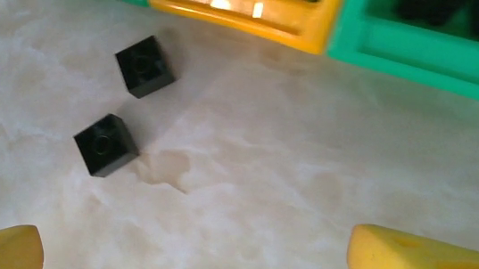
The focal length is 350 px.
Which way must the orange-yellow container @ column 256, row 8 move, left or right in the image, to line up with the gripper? left
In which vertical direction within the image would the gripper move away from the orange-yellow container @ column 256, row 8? down
